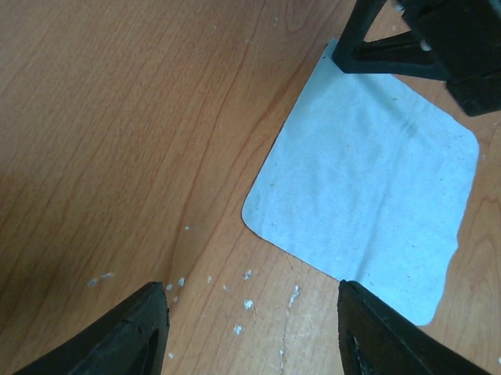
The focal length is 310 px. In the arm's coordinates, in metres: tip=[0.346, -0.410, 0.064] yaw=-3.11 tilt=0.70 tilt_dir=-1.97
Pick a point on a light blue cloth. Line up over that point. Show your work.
Light blue cloth: pixel (362, 187)
Spot straight below the gripper: (216, 283)
Gap right in the picture ≈ 0.086 m
Gap up in the picture ≈ 0.051 m
Picture right, in the arm's axes = (cos(yaw), sin(yaw)) = (cos(-3.11), sin(-3.11)) = (-1.000, -0.032)
Picture up, in the arm's axes = (-sin(yaw), cos(yaw)) = (0.032, -1.000)
Move = gap right × picture right + gap up × picture up = 0.086 × (-1.000, -0.032) + 0.051 × (0.032, -1.000) = (-0.084, -0.054) m
Target = tip + move = (0.346, -0.410) + (-0.084, -0.054) = (0.262, -0.464) m
Distance to move = √((-0.084)² + (-0.054)²) = 0.100 m
Lined up before the move (within 0.02 m)? 0.100 ≥ 0.02, so no
